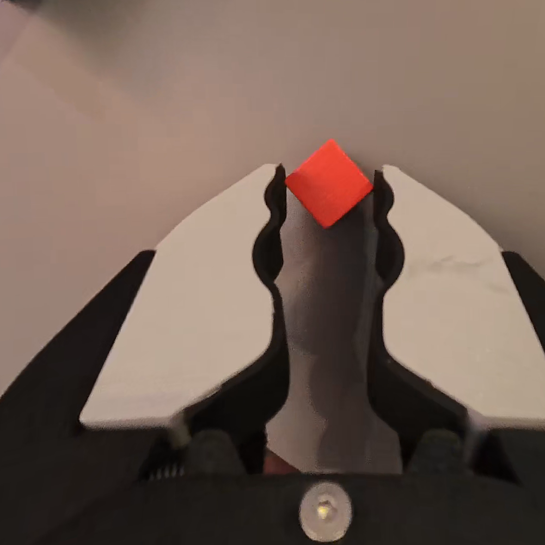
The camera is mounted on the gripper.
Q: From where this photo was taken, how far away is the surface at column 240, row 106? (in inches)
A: 6.4 inches.
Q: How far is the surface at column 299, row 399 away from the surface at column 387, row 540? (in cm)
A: The distance is about 12.2 centimetres.
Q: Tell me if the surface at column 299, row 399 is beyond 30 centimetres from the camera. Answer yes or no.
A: No.
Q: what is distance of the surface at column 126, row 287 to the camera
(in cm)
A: About 8.9 centimetres.
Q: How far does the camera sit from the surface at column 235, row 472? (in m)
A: I'd say 0.061 metres.
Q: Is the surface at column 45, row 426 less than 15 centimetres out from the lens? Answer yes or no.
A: Yes.
